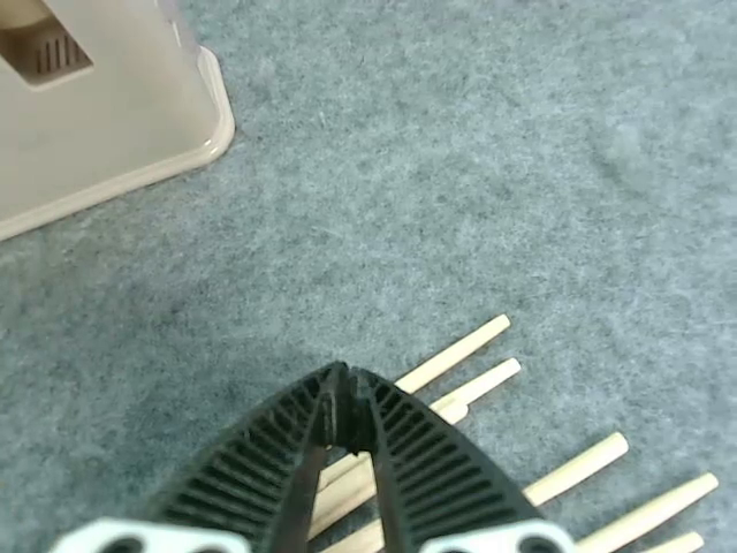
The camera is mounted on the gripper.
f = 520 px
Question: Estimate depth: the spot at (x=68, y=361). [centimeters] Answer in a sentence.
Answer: From the viewpoint of this photo, the spot at (x=68, y=361) is 18.6 centimetres away.

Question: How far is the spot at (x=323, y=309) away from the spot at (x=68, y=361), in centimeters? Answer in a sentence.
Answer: From the spot at (x=323, y=309) to the spot at (x=68, y=361) it is 9.3 centimetres.

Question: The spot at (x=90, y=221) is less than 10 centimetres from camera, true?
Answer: no

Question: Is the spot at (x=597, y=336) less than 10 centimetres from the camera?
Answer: no

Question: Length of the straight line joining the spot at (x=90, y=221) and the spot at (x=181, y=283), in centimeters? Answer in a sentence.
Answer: Taking depth into account, the spot at (x=90, y=221) and the spot at (x=181, y=283) are 5.4 centimetres apart.

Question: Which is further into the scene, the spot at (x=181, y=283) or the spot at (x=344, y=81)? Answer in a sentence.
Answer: Between the spot at (x=181, y=283) and the spot at (x=344, y=81), the more distant from the lens is the spot at (x=344, y=81).

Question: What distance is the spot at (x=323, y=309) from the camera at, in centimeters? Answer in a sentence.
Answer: The depth of the spot at (x=323, y=309) is 18.2 centimetres.

